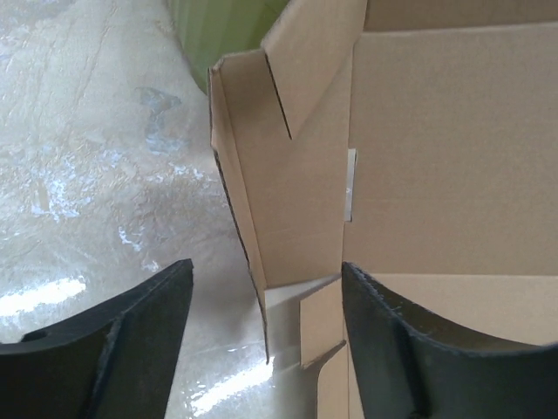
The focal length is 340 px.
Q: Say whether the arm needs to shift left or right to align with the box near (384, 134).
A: Right
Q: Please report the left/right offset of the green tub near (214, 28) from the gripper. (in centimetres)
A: Left 3.4 centimeters
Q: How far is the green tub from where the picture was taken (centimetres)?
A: 20.8 centimeters
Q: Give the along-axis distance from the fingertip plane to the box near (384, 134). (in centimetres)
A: 7.0 centimeters
